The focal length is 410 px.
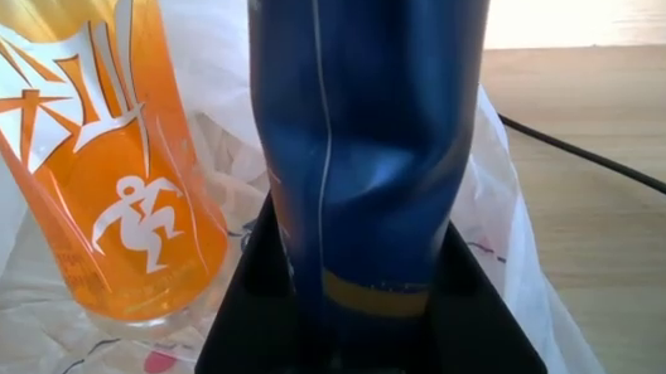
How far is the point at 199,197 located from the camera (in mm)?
170

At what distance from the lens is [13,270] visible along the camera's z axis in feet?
0.60

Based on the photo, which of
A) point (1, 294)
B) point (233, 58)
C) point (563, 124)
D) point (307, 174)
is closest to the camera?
point (307, 174)

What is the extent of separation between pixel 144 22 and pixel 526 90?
30.7 centimetres

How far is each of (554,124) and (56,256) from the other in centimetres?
31.3

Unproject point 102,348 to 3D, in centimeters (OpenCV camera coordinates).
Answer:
(-10.0, 7.0, 17.5)

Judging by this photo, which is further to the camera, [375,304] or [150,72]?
[150,72]

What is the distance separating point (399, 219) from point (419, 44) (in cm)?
2.3

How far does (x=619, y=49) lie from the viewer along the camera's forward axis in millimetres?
398

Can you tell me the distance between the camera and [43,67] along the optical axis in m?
0.10

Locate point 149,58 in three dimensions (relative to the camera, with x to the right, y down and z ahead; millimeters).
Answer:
(-58, -40, 128)

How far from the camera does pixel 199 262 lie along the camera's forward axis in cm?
17.4

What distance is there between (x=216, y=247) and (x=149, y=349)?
0.05 metres

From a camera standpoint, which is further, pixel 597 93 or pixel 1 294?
pixel 597 93

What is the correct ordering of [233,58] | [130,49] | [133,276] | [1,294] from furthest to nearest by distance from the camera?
[233,58] → [1,294] → [133,276] → [130,49]

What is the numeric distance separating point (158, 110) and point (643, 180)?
0.27 metres

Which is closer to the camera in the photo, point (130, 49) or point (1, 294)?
point (130, 49)

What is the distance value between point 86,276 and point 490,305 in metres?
0.14

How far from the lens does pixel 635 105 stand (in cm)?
32.3

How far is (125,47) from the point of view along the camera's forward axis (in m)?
0.12

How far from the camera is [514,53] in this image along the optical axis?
39.2cm

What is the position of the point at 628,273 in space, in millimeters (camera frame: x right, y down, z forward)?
(144, 43, 206)

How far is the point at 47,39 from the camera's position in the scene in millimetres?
100
